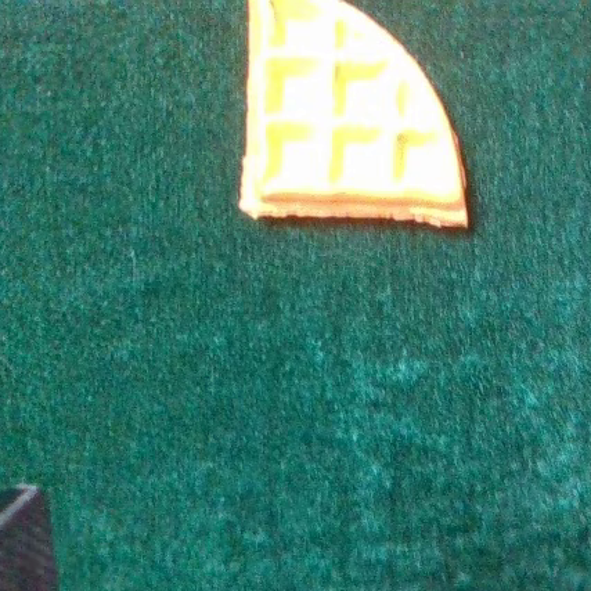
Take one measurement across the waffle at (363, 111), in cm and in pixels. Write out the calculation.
True span ≈ 7.2 cm
Opposite edges: (248, 107), (445, 115)
Span in the image = √((445 - 248)² + (115 - 107)²) = 197 px
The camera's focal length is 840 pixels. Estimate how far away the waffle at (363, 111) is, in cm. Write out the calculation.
Distance = focal length × true span / span in the image = 840 × 7.2 / 197 = 30.7 cm
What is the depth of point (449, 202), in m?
0.308
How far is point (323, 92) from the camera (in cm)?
30.4
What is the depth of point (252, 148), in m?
0.313
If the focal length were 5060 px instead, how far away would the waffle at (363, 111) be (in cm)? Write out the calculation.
Distance = focal length × true span / span in the image = 5060 × 7.2 / 197 = 184.9 cm
